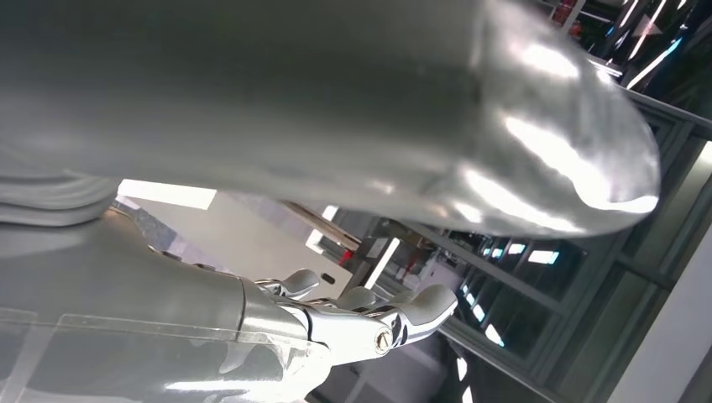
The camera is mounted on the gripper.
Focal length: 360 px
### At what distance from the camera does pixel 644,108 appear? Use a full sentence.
The camera is separated from pixel 644,108 by 116.8 inches.

